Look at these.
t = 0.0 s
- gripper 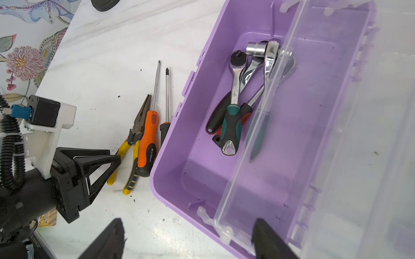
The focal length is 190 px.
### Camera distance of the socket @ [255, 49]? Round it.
That's 26 centimeters.

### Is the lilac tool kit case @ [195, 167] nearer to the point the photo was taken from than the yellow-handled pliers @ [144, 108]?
Yep.

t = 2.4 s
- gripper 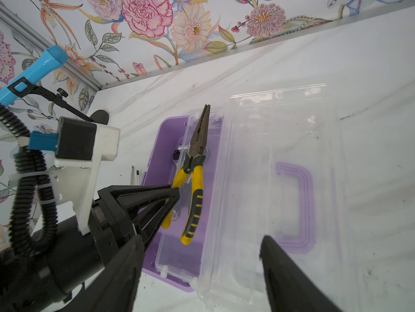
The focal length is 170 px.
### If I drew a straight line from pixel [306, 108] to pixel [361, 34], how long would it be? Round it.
roughly 18 centimeters

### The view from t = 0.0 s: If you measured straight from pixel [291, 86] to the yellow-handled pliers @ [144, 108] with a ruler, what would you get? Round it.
23 centimeters or so.

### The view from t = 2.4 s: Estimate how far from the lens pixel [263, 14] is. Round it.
41 centimeters.

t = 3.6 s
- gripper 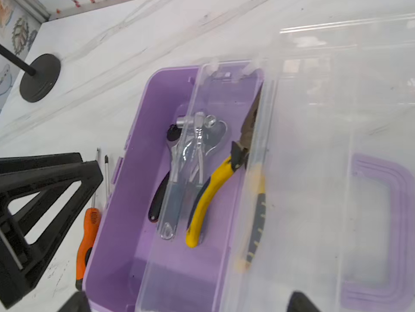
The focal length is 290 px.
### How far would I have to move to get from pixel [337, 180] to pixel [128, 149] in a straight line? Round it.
They're about 23 centimeters apart.

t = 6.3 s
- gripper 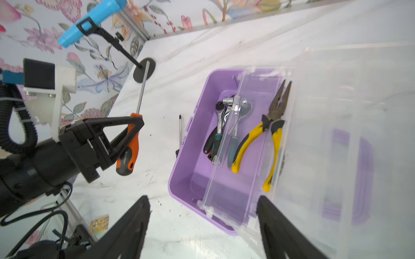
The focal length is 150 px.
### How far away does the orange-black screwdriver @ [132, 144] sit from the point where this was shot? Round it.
Approximately 25 centimeters.

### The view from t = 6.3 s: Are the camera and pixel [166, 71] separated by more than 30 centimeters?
Yep.

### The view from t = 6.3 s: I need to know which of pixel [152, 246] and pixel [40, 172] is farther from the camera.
Pixel [152, 246] is the more distant one.

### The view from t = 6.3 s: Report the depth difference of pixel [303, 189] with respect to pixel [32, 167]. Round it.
Around 8 centimeters, I think.

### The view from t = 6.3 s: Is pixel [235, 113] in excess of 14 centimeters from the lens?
Yep.

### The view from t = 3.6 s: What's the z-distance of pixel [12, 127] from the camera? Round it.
Its depth is about 60 centimeters.

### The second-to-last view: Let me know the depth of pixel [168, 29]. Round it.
It's about 50 centimeters away.

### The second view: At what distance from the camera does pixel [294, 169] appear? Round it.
Its depth is about 31 centimeters.

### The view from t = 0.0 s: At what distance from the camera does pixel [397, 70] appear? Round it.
That's 24 centimeters.

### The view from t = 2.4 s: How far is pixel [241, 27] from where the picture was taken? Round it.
45 centimeters or so.

